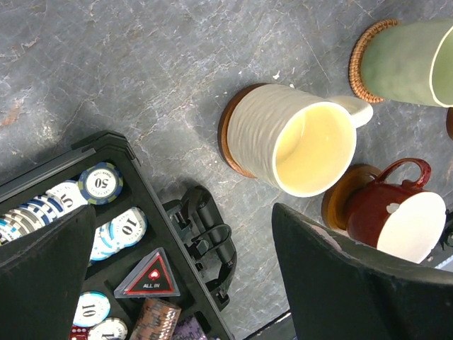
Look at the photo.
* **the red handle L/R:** Right.
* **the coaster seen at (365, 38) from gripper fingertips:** 35 cm.
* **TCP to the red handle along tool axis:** 15 cm.
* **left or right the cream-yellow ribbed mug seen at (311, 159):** Right.
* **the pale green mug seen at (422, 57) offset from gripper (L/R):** Right 23 cm.
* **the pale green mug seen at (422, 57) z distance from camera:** 29 cm.
